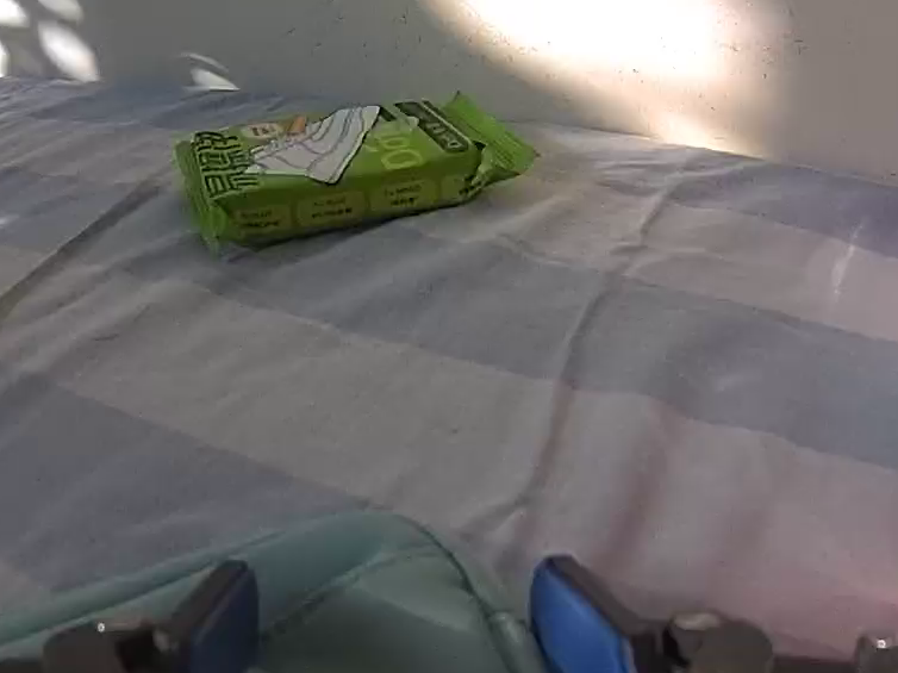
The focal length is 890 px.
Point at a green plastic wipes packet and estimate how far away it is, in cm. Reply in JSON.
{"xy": [272, 180], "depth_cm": 31.9}
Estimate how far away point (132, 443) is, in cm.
25.0
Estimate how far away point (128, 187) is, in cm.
38.3
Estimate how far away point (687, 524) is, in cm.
20.8
